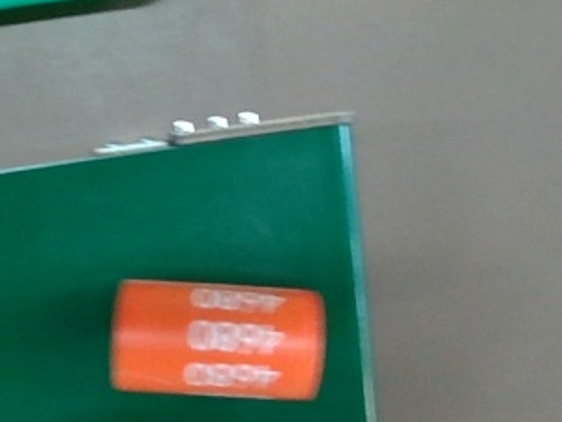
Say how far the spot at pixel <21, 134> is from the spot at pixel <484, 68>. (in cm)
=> 24.3
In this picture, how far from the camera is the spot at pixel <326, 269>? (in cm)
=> 33.0
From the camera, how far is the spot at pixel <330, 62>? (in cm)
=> 38.6
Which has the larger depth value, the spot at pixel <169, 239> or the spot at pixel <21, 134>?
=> spot at pixel <21, 134>
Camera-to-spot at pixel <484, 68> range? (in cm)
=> 39.8
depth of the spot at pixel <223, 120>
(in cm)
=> 38.0
